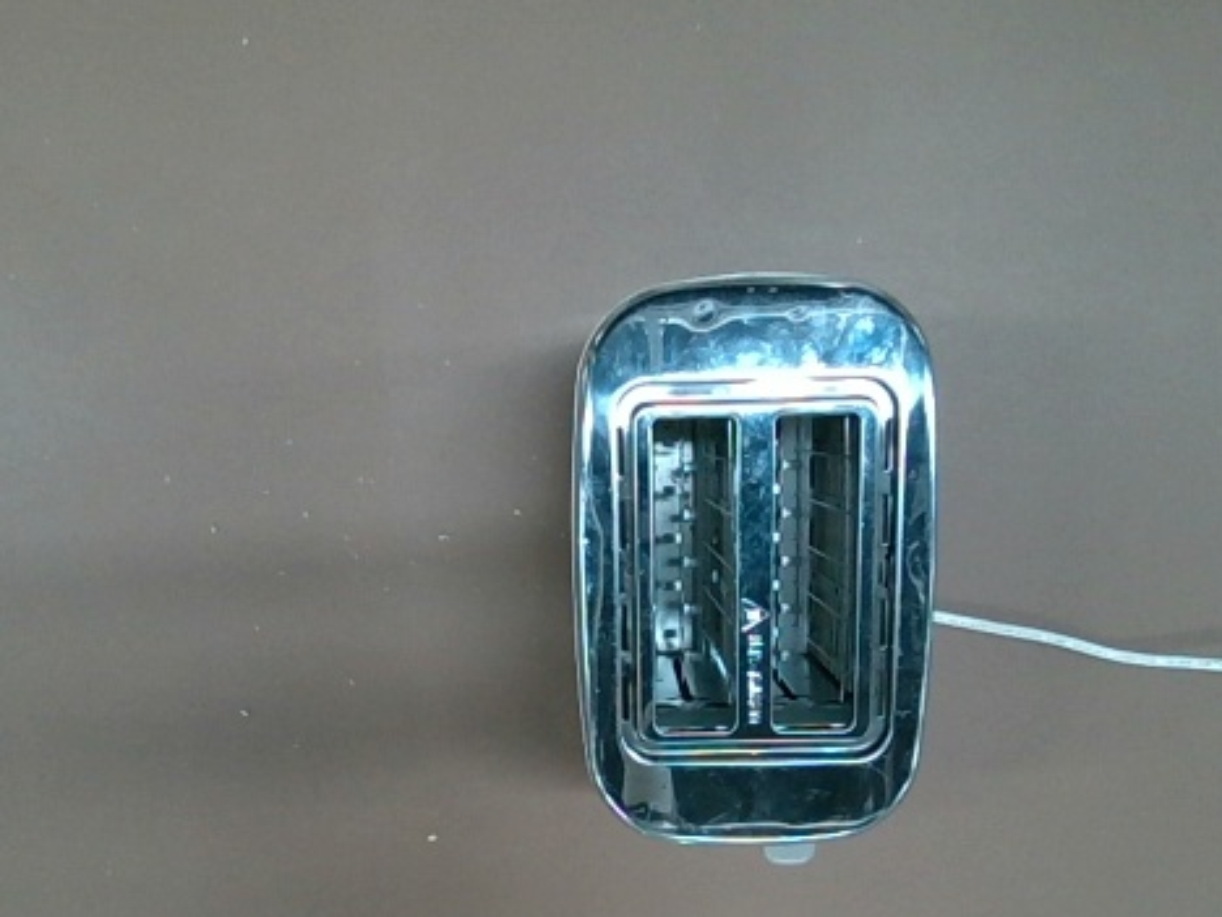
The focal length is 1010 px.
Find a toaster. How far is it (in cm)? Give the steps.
Position in the image: (753, 563)
Edge pixels: (754, 275), (754, 839)
Apparent size = 839 - 275 = 564 px
True size: about 24.3 cm
Depth = focal length * true size / apparent size = 1010 * 24.3 / 564 = 43.5 cm
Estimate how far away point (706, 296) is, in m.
0.417
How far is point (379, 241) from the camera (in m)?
0.587
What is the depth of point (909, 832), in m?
0.632
